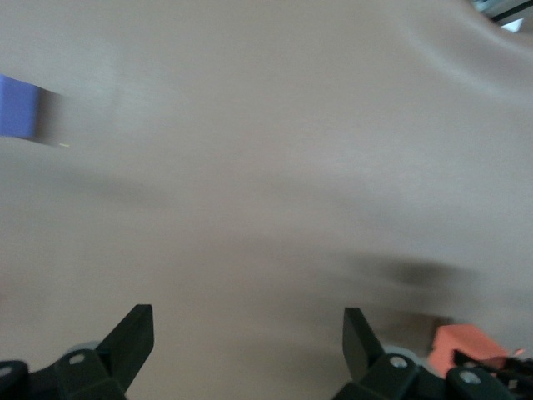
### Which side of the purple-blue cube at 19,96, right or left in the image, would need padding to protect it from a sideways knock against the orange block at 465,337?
right

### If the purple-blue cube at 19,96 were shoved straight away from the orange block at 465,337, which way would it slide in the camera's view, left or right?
left

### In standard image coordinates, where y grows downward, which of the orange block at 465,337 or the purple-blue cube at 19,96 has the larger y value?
the orange block

